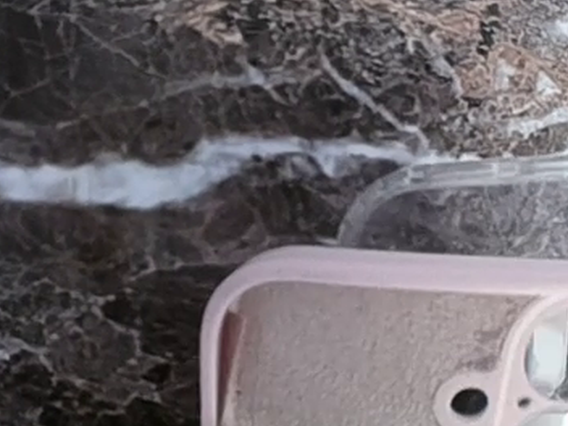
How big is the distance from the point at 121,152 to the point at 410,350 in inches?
2.45

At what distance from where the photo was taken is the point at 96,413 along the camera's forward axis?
91mm

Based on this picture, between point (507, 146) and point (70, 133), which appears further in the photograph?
point (507, 146)

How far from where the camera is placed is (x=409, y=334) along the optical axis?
99mm

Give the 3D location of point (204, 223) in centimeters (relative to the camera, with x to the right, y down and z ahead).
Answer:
(-1.3, 0.2, 9.1)

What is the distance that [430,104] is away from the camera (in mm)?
101

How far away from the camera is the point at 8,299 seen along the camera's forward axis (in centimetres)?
8.3

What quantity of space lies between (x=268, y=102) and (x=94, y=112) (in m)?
0.03

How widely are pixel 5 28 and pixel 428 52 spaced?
2.93 inches

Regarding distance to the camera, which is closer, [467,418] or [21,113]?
[21,113]

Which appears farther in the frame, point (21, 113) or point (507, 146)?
point (507, 146)

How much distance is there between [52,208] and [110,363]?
29 millimetres

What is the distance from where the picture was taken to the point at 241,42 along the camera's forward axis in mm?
88

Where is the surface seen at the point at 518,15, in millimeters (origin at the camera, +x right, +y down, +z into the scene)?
(50, -40, 105)

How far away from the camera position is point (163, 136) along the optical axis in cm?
8.7

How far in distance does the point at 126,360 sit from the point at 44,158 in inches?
1.46

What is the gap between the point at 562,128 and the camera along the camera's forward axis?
113 millimetres

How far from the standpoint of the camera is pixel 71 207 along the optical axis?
0.08 metres

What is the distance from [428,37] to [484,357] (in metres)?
0.06

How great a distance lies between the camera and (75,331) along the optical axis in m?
0.09

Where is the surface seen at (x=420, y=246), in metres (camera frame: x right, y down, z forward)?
(0.026, 0.006, 0.105)
